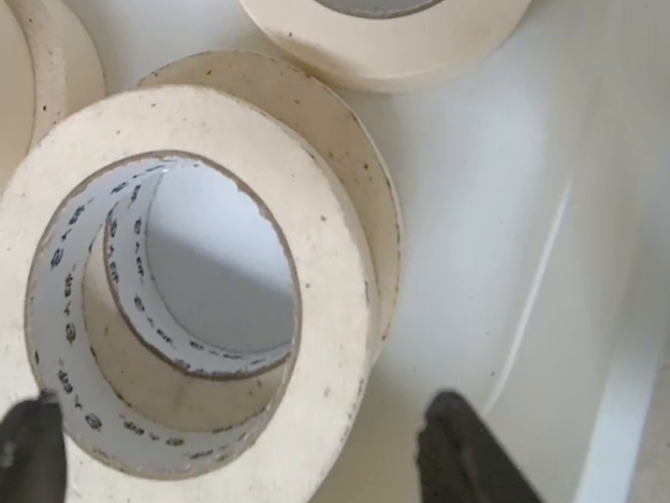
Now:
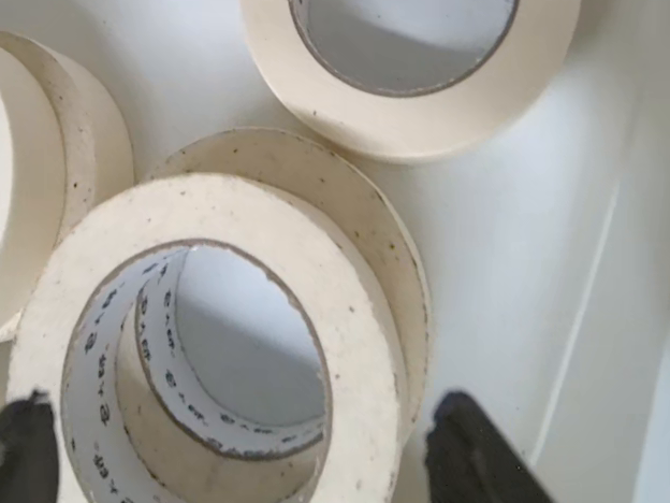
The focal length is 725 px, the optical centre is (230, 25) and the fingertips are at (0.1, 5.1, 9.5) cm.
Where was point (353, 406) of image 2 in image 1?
[322, 314]
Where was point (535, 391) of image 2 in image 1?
[504, 315]
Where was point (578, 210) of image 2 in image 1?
[552, 135]
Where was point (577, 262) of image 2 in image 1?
[550, 185]
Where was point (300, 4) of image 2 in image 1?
out of view
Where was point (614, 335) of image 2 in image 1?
[582, 266]
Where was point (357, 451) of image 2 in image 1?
[325, 359]
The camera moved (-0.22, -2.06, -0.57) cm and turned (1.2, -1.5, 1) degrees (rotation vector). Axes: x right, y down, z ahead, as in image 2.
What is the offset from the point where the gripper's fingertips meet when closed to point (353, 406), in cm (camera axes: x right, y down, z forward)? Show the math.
In image 1: (322, 314)
Lens distortion: small, but non-square pixels can throw off triangulation
Depth by eye ≈ 19.5 cm
Right of the camera ≈ 3.3 cm
Down from the camera ≈ 9.6 cm
Offset = (right, down, depth) - fingertips = (3.3, 9.6, 19.5) - (0.1, 5.1, 9.5) = (3.2, 4.5, 10.0) cm
Between the fingers? no
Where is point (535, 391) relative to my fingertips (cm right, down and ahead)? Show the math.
In image 1: (504, 315)
Lens distortion: small, but non-square pixels can throw off triangulation
Depth by eye ≈ 23.7 cm
Right of the camera ≈ 10.0 cm
Down from the camera ≈ 11.2 cm
Offset = (right, down, depth) - fingertips = (10.0, 11.2, 23.7) - (0.1, 5.1, 9.5) = (9.9, 6.1, 14.2) cm
Between the fingers? no
